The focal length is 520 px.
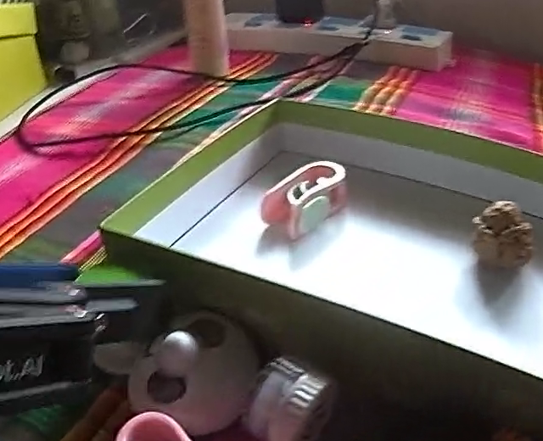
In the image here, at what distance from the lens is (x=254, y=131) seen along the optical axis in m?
0.28

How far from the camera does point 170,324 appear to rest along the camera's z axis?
0.17 m

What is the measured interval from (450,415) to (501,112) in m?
0.30

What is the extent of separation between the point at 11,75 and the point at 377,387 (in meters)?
0.46

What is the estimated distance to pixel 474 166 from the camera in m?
0.26

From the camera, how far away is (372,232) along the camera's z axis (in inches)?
9.47

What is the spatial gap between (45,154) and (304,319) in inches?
10.63

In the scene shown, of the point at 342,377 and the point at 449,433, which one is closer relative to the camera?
the point at 449,433

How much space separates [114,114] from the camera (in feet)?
1.30

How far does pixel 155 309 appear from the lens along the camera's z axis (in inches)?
6.50

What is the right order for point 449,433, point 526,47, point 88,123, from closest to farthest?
point 449,433 → point 88,123 → point 526,47

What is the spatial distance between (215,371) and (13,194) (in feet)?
0.73

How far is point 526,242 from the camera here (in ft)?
0.66

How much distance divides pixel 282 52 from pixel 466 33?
9.11 inches

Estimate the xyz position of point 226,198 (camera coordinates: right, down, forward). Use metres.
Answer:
(-0.023, -0.012, 0.271)

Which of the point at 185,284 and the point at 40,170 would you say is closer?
the point at 185,284

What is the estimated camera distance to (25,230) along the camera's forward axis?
10.64 inches

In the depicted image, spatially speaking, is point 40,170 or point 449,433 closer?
point 449,433

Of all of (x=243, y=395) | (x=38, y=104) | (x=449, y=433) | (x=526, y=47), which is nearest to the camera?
(x=449, y=433)

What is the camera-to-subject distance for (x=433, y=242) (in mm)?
233

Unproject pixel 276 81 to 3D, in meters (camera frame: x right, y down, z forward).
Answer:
(0.006, -0.119, 0.436)

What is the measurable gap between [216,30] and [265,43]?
0.09m

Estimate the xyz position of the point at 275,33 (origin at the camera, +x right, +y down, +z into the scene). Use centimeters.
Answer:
(0.7, -19.1, 50.8)
